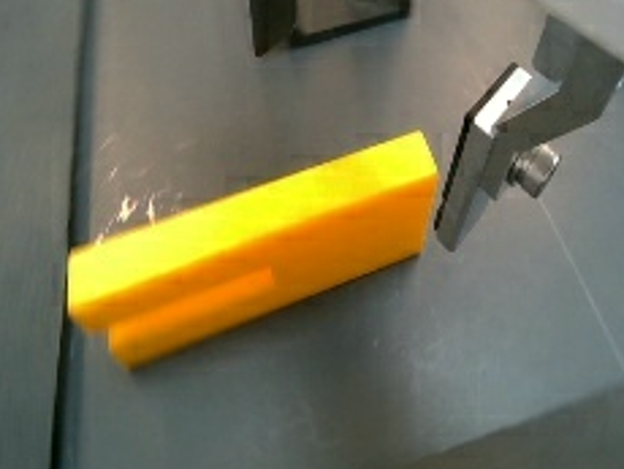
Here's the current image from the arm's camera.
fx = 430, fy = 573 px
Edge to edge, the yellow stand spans 2.0 inches.
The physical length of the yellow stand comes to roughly 5.9 inches.
